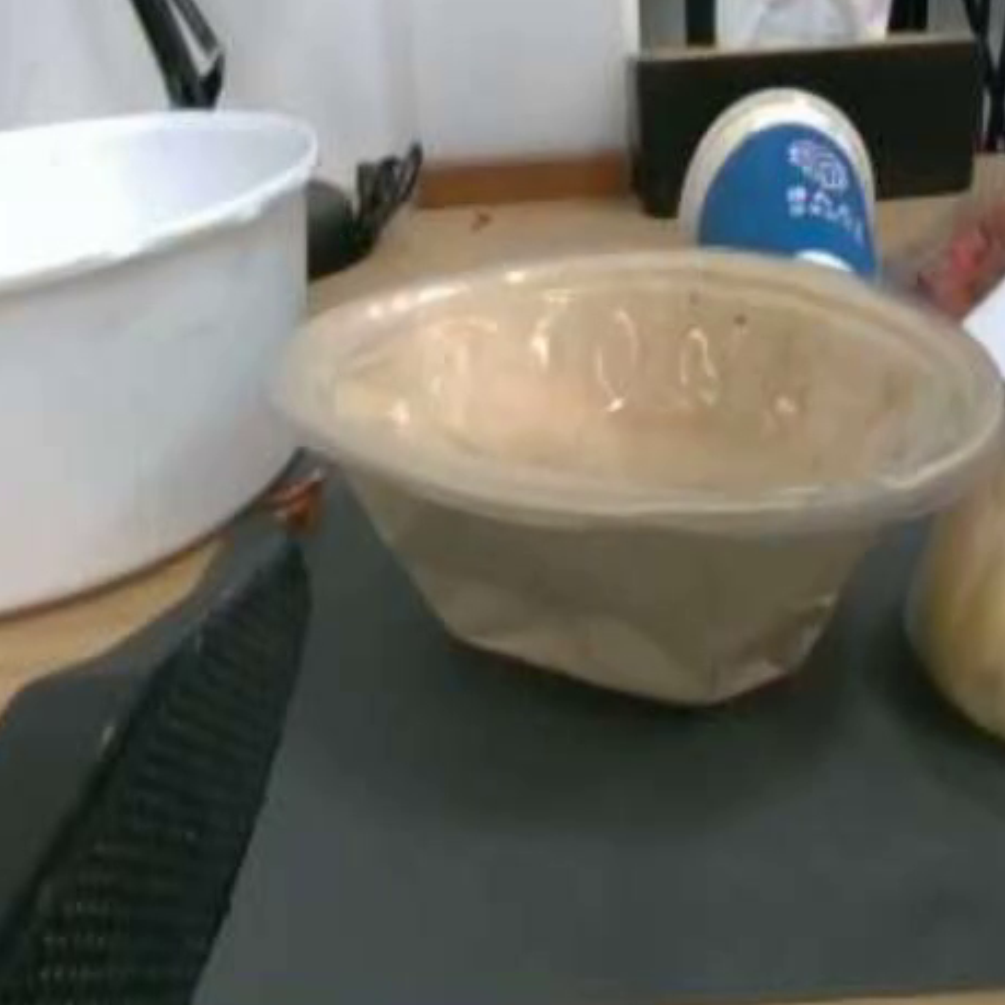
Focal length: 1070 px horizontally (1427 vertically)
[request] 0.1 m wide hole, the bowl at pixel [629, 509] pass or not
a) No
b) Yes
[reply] a) No
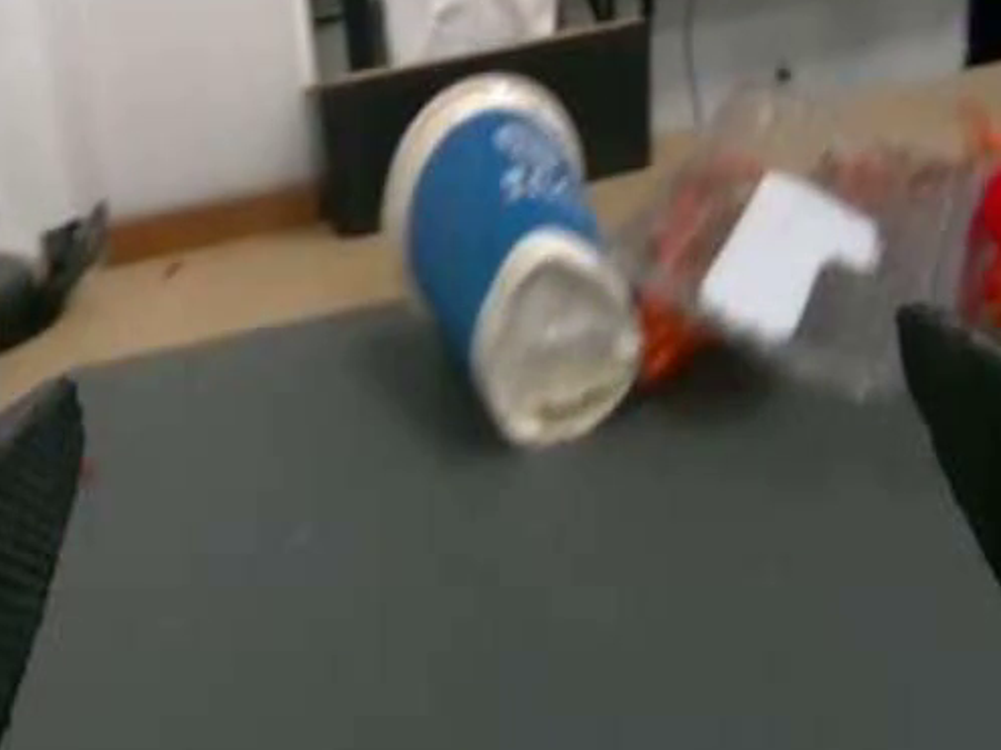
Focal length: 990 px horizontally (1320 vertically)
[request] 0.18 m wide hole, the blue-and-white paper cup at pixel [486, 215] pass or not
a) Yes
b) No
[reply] a) Yes
